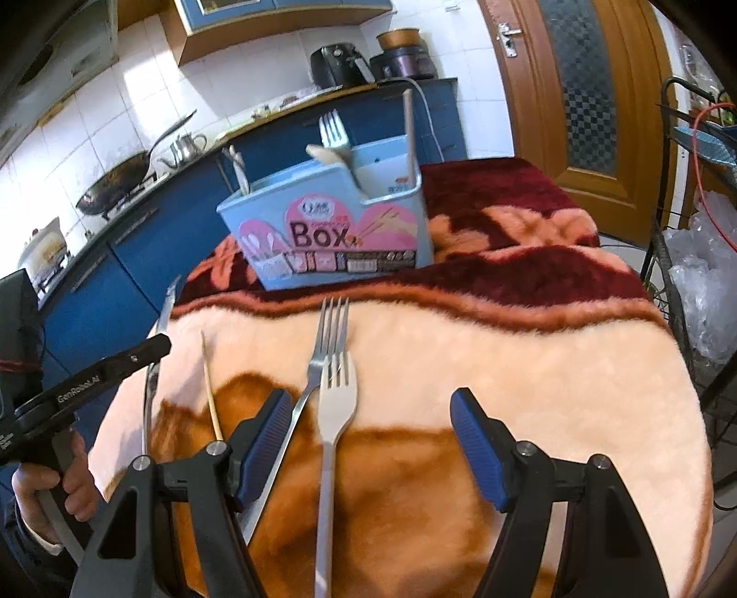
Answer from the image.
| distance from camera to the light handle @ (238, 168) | 25 cm |
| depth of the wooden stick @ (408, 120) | 16 cm |
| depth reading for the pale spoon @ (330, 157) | 22 cm |
